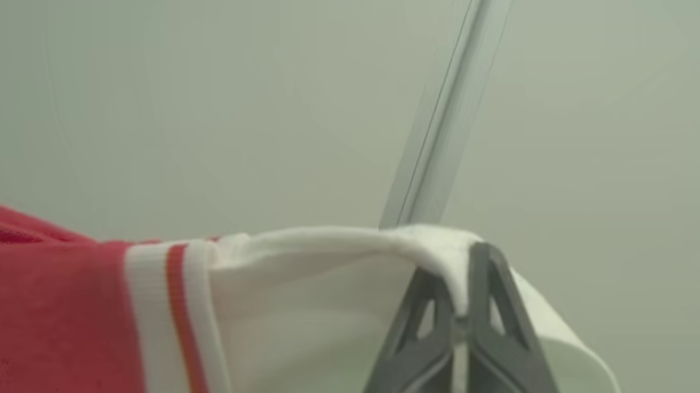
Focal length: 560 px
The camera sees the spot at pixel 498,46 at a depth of 616 mm.
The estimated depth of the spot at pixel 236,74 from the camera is 742 mm.
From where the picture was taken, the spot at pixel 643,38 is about 558 mm away.
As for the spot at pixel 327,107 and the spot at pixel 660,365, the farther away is the spot at pixel 327,107.
